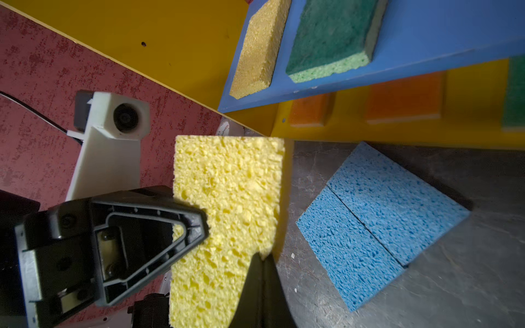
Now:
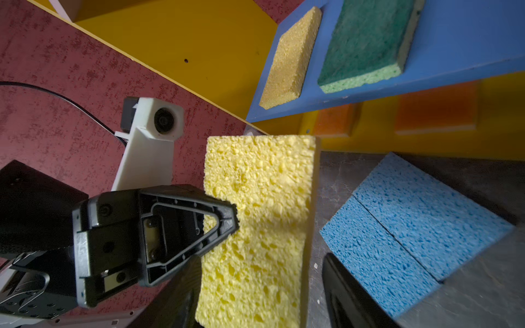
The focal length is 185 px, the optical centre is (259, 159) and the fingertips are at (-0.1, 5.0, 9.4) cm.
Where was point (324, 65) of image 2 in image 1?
[292, 52]
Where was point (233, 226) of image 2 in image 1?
[202, 234]
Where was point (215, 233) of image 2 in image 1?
[182, 242]
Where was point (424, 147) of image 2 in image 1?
[394, 136]
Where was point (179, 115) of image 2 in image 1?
[144, 111]
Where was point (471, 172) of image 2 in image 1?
[435, 160]
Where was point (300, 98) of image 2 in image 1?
[271, 88]
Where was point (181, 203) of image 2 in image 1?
[142, 212]
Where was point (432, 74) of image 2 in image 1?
[400, 64]
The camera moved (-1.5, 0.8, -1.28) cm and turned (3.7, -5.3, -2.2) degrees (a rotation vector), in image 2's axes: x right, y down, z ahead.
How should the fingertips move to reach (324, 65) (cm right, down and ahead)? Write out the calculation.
In image 1: (292, 52)
Lens distortion: small
Without the rotation = (292, 52) rotated by (-3.7, 5.3, 2.2) degrees = (312, 67)
Parallax in x = 312 - 324 = -12 px
Pixels from centre = 312 - 259 = 53 px
Depth = (focal length · move right - pixels from centre · move ahead) / parallax = (185 · (-1.5) - 53 · (-1.28)) / (-12) = (-277.5 - (-67.84)) / (-12) = -209.66 / (-12) = 17.5 cm
Right of the camera ≈ 6.2 cm
Down from the camera ≈ -8.3 cm
Offset = (right, down, depth) - fingertips = (6.2, -8.3, 17.5) - (-0.1, 5.0, 9.4) = (6.3, -13.3, 8.1) cm
If I closed now, would that point be between the fingertips? no
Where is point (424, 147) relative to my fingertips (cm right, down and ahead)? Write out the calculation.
In image 1: (394, 136)
Lens distortion: small
Without the rotation = (394, 136) rotated by (-3.7, 5.3, 2.2) degrees = (422, 153)
Parallax in y = 153 - 147 = 6 px, too small to triangulate
Depth by eye ≈ 22.0 cm
Right of the camera ≈ 19.8 cm
Down from the camera ≈ -1.3 cm
Offset = (right, down, depth) - fingertips = (19.8, -1.3, 22.0) - (-0.1, 5.0, 9.4) = (19.9, -6.3, 12.6) cm
If I closed now, would that point be between the fingertips? no
